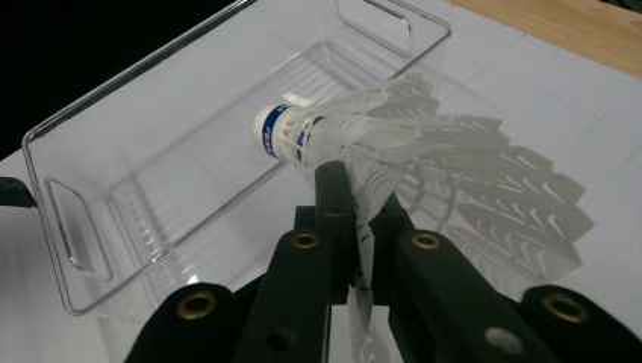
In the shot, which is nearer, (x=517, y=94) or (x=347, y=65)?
(x=517, y=94)

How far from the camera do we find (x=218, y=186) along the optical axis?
0.877 feet

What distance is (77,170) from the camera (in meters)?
0.312

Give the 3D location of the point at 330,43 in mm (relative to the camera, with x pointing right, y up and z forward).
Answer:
(11, 141, 334)

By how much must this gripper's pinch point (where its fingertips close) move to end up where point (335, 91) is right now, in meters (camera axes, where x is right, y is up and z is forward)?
(0.005, 0.087, 0.184)

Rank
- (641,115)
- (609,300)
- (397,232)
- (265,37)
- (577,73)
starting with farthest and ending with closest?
(265,37)
(577,73)
(641,115)
(609,300)
(397,232)

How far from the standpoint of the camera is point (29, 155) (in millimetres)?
216

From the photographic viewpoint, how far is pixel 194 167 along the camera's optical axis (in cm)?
28.4

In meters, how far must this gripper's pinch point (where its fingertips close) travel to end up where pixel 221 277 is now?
0.150

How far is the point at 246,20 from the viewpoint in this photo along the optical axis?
0.387 m

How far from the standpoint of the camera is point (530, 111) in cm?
24.7

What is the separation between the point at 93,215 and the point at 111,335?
0.108m

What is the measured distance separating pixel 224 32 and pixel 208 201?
0.226m

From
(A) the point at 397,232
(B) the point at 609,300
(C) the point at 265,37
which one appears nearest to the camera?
(A) the point at 397,232

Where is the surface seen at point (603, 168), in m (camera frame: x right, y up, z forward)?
(0.185, 0.008, 0.214)

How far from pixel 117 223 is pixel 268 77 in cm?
18.8

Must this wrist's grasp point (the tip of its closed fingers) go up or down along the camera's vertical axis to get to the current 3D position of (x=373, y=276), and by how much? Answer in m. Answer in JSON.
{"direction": "down", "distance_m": 0.017}

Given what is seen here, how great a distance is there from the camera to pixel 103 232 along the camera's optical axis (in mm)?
268

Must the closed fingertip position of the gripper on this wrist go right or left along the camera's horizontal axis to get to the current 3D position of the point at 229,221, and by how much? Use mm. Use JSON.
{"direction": "left", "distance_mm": 78}

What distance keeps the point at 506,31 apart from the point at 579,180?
15.9 cm

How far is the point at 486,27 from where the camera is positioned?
0.993 ft

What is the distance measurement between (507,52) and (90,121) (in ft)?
1.365

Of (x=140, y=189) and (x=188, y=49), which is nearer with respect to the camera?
(x=140, y=189)

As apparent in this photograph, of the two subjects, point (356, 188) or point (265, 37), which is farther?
point (265, 37)

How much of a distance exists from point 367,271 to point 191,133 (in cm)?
26.8

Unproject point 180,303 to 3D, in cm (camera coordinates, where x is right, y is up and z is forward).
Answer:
(-2.4, -2.1, 5.7)

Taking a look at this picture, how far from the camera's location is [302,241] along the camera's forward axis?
75mm
